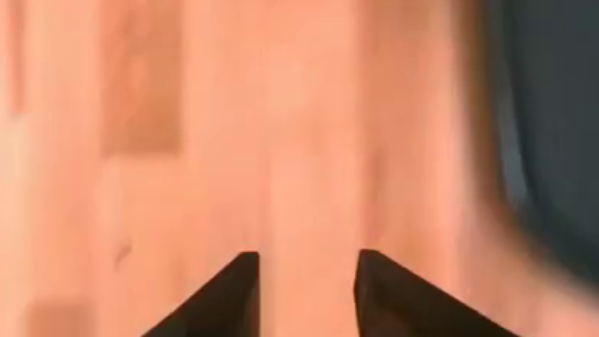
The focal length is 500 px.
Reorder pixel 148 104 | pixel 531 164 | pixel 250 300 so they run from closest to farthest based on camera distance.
pixel 250 300 → pixel 531 164 → pixel 148 104

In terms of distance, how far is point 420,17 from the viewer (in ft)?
0.786

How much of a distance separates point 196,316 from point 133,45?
8.27 inches

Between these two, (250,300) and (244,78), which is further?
(244,78)

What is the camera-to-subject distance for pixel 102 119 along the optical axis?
25.1cm

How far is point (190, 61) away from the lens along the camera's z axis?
248 millimetres

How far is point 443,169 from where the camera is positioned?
23.4 centimetres

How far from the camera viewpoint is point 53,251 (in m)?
0.249

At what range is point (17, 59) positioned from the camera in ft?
0.845

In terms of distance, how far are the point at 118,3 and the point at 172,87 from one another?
0.053 m

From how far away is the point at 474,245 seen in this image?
0.231 meters

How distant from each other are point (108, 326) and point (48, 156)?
93mm

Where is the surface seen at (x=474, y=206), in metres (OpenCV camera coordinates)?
(0.079, 0.017, 0.232)

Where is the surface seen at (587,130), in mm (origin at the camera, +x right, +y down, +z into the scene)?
(126, -16, 229)

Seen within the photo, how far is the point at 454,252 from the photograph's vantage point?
231mm

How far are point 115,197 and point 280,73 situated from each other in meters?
0.103

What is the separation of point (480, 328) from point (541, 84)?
0.190 m

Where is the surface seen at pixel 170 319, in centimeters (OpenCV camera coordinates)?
(-1.9, 2.2, 7.1)

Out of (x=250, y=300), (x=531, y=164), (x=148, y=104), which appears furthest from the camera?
(x=148, y=104)

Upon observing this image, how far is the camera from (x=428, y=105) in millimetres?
236

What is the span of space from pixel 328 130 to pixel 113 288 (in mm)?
133

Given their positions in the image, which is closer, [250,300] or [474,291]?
[250,300]

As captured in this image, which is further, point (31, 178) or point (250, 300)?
point (31, 178)
